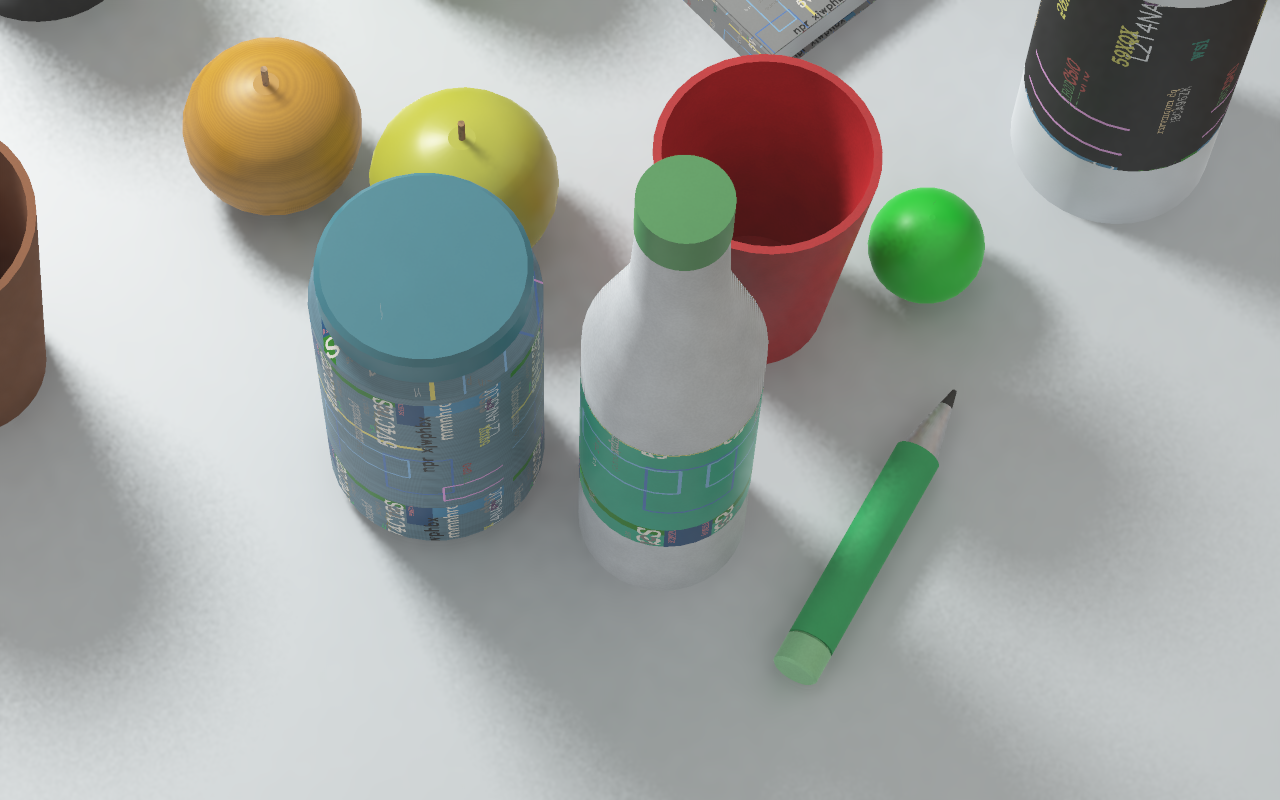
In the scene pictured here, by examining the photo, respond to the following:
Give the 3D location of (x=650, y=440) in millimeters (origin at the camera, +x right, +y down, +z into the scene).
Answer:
(3, 13, 1031)

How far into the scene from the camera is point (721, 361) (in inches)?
39.56

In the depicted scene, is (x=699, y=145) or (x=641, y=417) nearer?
(x=641, y=417)

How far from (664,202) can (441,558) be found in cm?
24.3

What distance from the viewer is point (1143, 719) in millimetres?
1126

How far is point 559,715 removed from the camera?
1.122 meters

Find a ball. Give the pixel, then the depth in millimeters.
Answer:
[926,245], 1160 millimeters

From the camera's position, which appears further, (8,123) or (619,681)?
(8,123)

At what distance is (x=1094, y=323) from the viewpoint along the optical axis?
1193mm

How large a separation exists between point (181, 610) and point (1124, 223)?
0.379m

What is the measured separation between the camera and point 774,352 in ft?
3.847

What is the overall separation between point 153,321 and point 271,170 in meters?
0.075

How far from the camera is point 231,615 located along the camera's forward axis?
1.135 meters

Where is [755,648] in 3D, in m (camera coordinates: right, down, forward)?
(0.041, 0.088, 1.134)

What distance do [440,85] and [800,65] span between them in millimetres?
177

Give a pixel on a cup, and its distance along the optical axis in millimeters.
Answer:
(781, 177), 1167 millimeters

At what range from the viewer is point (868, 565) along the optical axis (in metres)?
1.132

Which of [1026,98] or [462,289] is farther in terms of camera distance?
[1026,98]

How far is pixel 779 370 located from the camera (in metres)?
1.182
